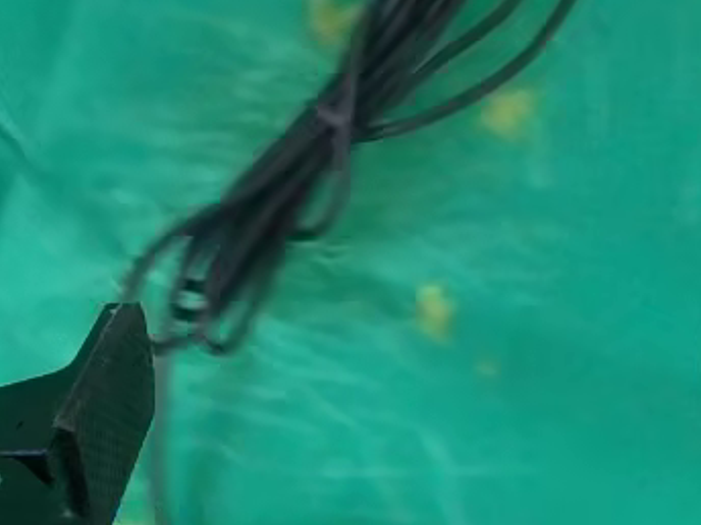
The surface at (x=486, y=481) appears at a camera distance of 26 cm.
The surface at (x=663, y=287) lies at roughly 27 cm from the camera.
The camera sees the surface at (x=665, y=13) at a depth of 25 cm.
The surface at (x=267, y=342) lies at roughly 23 cm from the camera.
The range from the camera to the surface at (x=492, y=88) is 24 cm.
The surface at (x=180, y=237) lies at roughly 21 cm from the camera.
